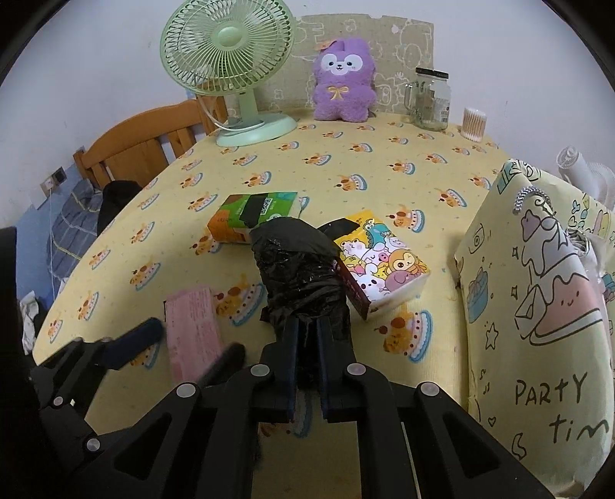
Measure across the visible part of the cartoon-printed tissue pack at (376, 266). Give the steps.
Real span: about 6.0 cm
Edges: (352, 231), (402, 303)
Span in the image = sqrt((402 - 352)^2 + (303 - 231)^2) = 88 px
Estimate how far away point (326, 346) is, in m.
0.09
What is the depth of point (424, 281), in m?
0.14
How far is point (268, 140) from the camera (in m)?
0.40
